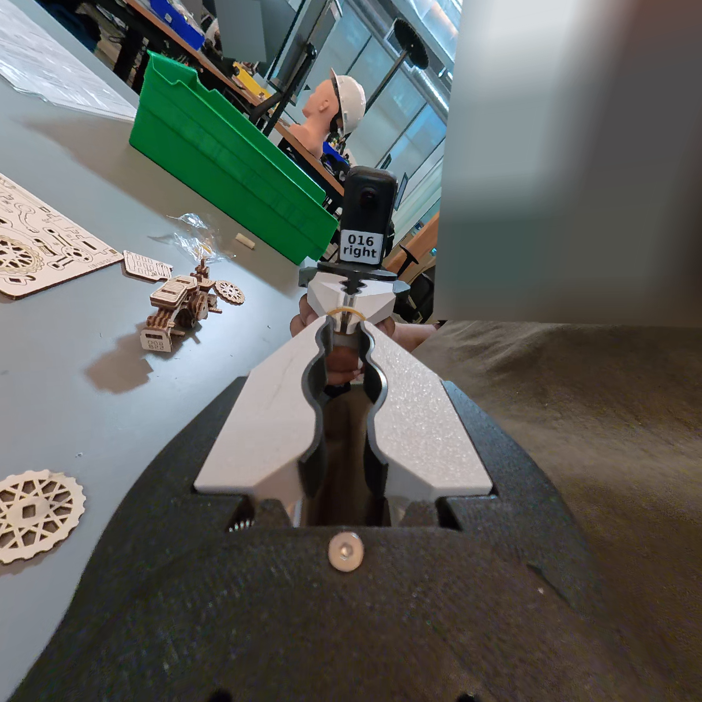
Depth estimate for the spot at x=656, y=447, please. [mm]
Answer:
123 millimeters
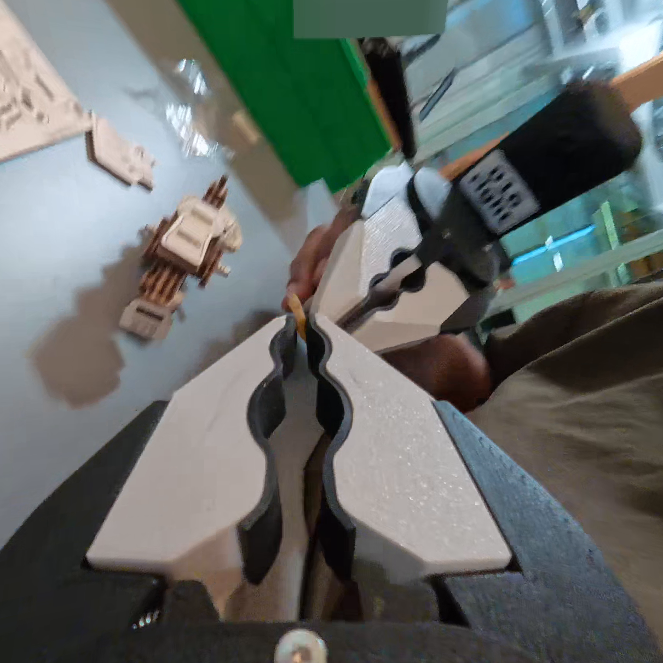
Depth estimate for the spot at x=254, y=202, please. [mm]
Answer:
339 millimeters
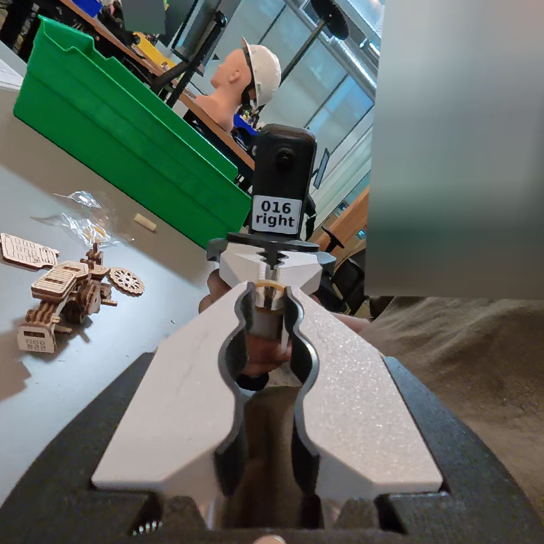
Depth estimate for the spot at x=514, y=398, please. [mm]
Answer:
157 millimeters
